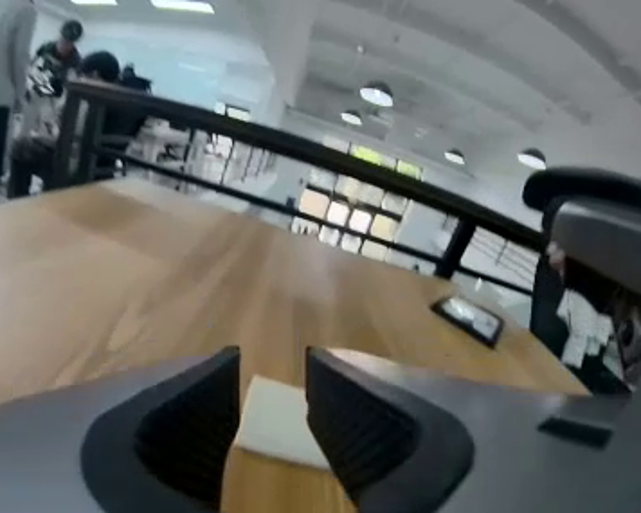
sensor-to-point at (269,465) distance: 186 mm
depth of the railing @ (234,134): 752 mm
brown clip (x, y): Brown clip not visible
